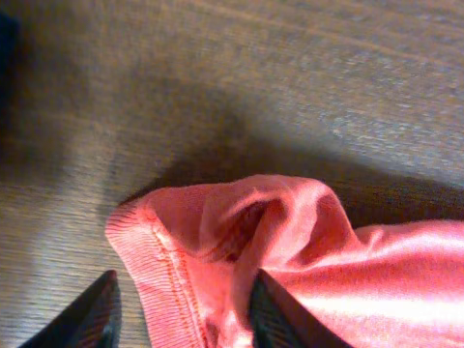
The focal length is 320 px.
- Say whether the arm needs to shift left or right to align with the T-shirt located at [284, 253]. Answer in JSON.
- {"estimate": "right"}
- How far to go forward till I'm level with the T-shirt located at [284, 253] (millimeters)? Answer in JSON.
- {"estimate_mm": 14}
